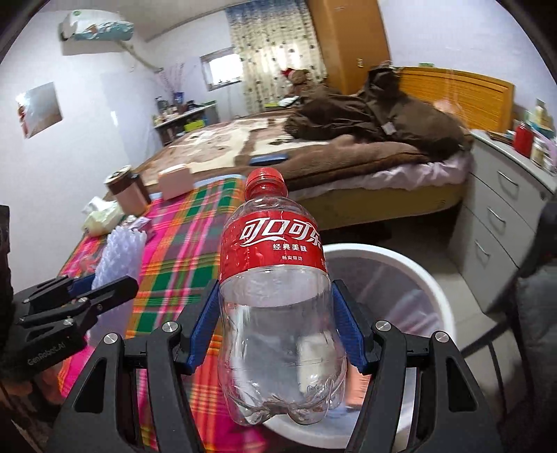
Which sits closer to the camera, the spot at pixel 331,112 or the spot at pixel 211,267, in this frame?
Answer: spot at pixel 211,267
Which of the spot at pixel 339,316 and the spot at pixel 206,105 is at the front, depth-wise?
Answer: spot at pixel 339,316
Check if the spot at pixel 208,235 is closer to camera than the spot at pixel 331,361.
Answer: nope
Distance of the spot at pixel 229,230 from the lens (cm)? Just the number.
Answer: 11.5
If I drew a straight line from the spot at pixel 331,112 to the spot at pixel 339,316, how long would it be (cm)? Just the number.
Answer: 87.4
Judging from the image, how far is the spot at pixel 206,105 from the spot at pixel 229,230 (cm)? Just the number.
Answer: 260.3
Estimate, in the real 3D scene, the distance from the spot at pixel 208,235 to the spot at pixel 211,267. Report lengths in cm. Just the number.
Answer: 8.0
